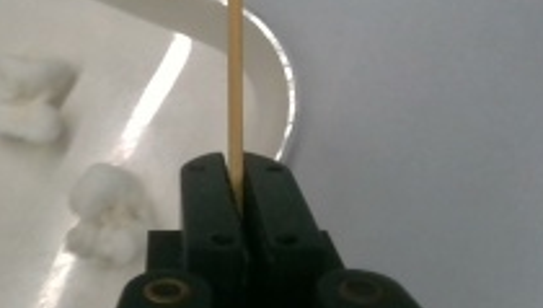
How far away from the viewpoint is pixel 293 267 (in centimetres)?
7.7

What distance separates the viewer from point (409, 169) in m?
0.16

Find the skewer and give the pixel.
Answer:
(234, 14)

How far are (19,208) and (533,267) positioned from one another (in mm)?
140

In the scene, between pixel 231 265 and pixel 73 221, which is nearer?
pixel 231 265

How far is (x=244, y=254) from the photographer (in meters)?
0.08

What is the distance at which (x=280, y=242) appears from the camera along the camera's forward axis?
8.0 centimetres

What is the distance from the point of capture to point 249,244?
0.09 m

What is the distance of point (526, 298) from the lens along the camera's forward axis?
16.0 cm

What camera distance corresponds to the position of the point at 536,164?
167 mm

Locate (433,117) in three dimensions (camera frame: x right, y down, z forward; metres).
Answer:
(0.044, -0.010, 0.166)

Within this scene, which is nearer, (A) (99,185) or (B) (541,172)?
(A) (99,185)

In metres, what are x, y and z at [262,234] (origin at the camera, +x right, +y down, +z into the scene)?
(-0.002, 0.012, 0.082)

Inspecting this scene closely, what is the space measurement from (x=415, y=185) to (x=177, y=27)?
7.9 cm

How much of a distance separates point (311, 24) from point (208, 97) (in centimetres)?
3.7

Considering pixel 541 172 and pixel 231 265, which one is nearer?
pixel 231 265

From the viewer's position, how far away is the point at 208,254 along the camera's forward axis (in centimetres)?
7.6

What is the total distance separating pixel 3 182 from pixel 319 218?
0.290ft
